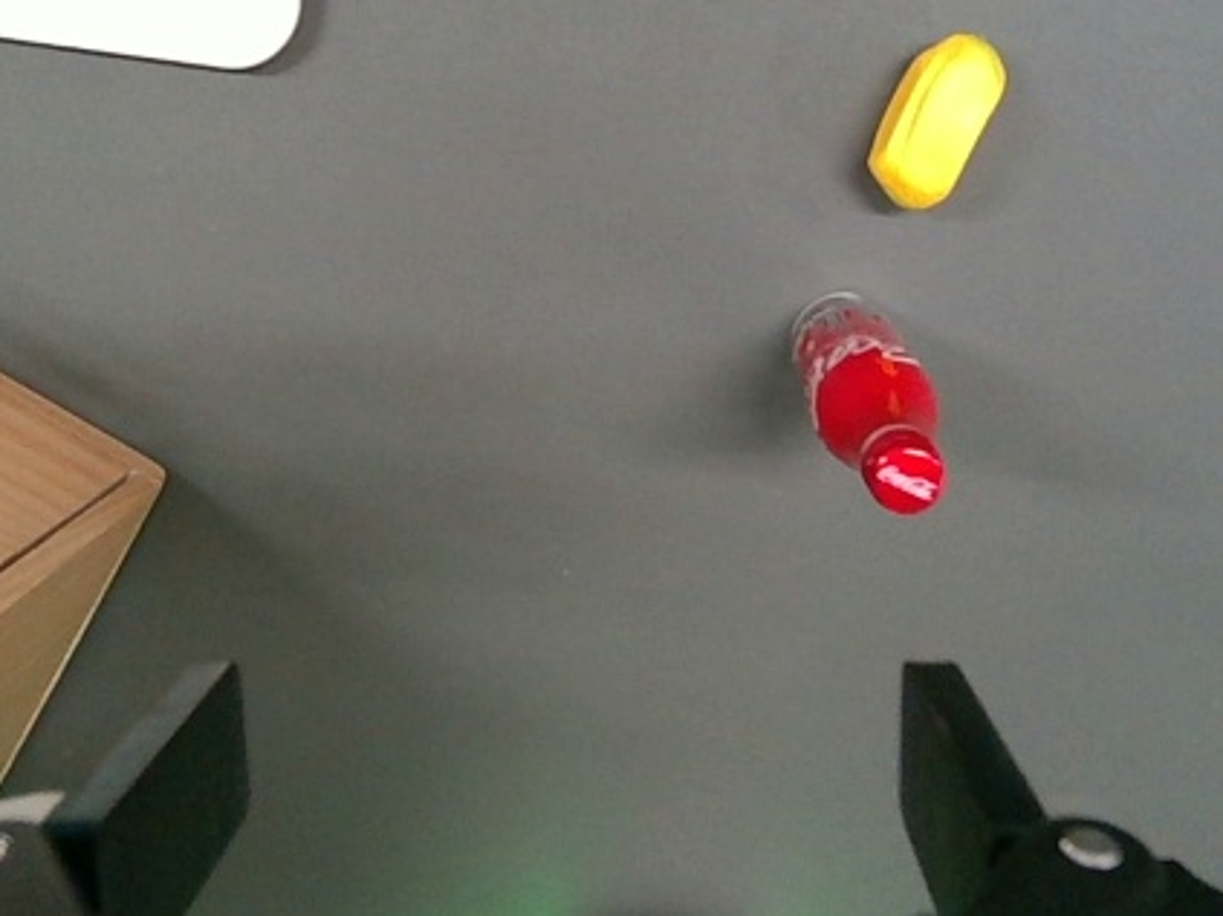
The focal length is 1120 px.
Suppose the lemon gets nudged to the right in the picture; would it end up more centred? no
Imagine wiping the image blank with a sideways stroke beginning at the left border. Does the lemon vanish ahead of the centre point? no
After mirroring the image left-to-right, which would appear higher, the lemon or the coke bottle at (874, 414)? the lemon
